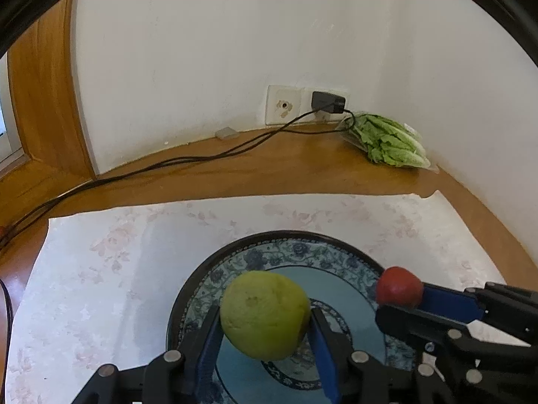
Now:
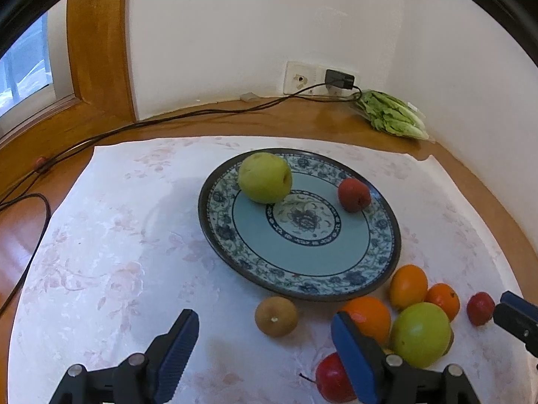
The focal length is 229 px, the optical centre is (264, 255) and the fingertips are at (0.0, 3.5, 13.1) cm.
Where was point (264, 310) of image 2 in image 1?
out of view
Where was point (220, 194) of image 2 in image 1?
[193, 327]
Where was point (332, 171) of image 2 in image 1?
[338, 256]
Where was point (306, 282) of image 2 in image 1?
out of view
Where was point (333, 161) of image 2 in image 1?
[339, 244]
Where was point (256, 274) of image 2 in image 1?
out of view
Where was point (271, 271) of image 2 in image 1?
out of view
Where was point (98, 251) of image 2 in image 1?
[67, 390]
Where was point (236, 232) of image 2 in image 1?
[222, 386]
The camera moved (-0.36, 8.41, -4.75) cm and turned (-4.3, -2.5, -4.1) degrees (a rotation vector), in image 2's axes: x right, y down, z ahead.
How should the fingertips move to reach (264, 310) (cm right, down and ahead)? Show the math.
Match in image 1: out of view, so can't triangulate
Depth ≈ 12.5 cm
Right of the camera = (x - centre x) · depth / focal length = (264 - 264) · 12.5 / 229 = 0.0 cm
Down from the camera = (y - centre y) · depth / focal length = (310 - 255) · 12.5 / 229 = 3.0 cm
From the fingertips = (right, down, depth) - fingertips = (0.0, 3.0, 12.5) - (0.0, 3.5, 13.1) = (0.0, -0.5, -0.6) cm
Would the fingertips close on that exact spot? yes
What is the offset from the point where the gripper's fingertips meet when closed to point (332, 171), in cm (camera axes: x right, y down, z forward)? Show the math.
Match in image 1: (338, 256)
Lens distortion: too large to triangulate
Depth ≈ 22.9 cm
Right of the camera ≈ 7.4 cm
Down from the camera ≈ -9.2 cm
From the fingertips = (right, down, depth) - fingertips = (7.4, -9.2, 22.9) - (0.0, 3.5, 13.1) = (7.4, -12.7, 9.8) cm
Would the fingertips close on that exact spot? no
